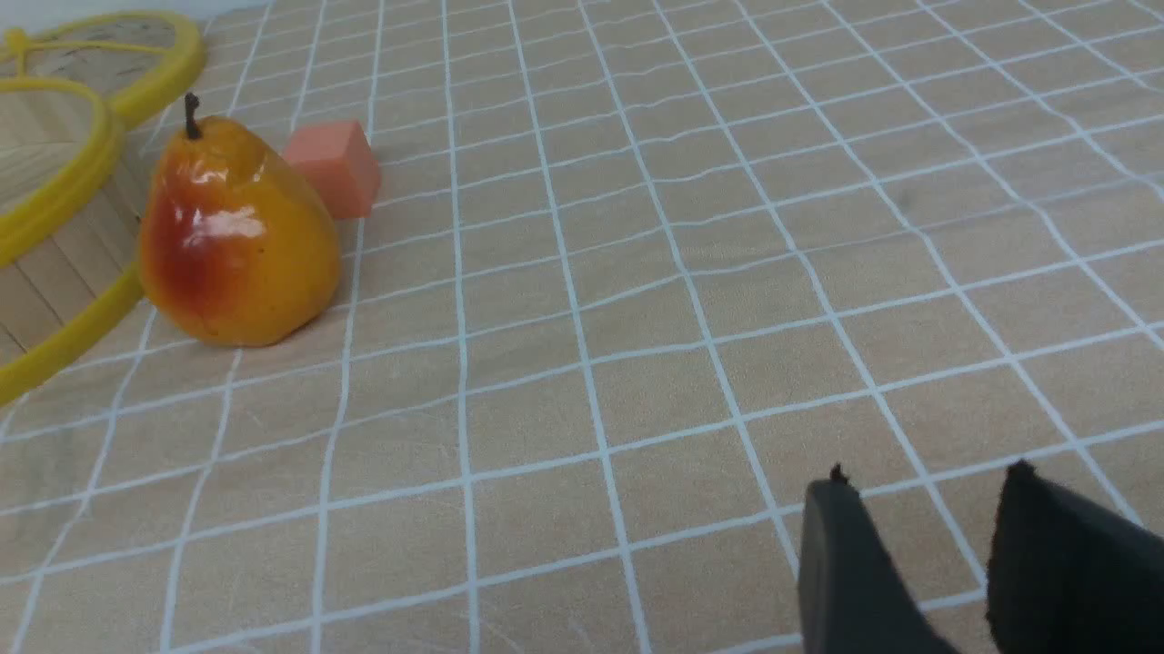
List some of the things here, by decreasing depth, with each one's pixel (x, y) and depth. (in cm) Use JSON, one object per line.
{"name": "yellow rimmed basket", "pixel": [139, 62], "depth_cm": 56.6}
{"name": "pink block", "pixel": [336, 158], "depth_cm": 39.7}
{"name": "yellow rimmed basket", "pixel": [72, 196], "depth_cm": 36.3}
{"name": "red yellow pear", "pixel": [236, 247], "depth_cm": 32.2}

